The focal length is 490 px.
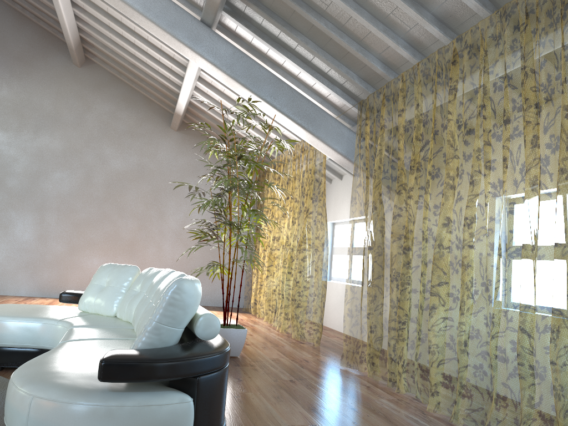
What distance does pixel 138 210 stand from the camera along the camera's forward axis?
892 cm

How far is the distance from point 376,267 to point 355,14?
38.0 ft

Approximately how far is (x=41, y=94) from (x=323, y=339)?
21.3 ft

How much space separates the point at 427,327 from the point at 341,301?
274 cm

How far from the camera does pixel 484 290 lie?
7.77 meters

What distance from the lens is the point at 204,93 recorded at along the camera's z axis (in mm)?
7419

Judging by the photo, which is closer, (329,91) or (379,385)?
(379,385)

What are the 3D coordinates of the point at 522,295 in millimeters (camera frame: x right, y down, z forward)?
(4976, 1716, 10250)

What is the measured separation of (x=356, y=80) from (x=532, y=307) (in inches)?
326

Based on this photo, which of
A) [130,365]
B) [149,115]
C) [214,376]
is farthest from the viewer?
[149,115]

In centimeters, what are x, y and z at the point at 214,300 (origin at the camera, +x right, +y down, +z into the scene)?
(-130, 164, 919)

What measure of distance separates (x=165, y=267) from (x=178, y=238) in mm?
576

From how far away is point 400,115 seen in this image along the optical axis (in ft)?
49.5

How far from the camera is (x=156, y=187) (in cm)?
904

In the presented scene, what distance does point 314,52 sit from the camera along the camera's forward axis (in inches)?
186

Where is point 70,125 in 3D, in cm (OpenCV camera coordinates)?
(-377, -155, 870)

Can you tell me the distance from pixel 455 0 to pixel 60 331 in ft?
11.6

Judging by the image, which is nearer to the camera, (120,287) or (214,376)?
(214,376)

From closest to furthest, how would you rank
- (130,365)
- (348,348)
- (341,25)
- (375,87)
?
(130,365)
(341,25)
(375,87)
(348,348)

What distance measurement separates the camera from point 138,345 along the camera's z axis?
6.67 ft

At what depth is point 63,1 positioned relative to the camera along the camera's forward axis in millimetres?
6572

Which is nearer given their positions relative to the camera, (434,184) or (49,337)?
(49,337)

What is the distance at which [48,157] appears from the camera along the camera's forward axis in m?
8.55
